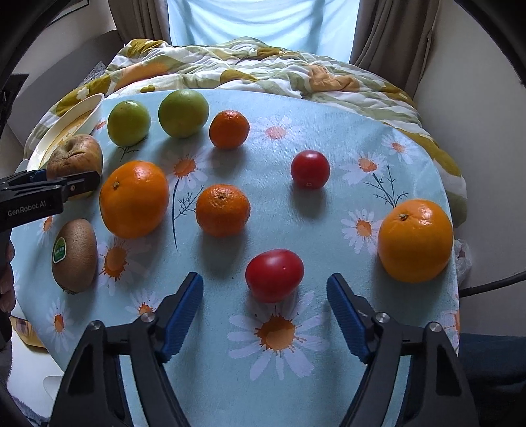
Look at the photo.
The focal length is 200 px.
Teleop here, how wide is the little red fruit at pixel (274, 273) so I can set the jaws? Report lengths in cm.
about 3.3 cm
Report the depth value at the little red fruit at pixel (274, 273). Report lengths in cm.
about 10.6 cm
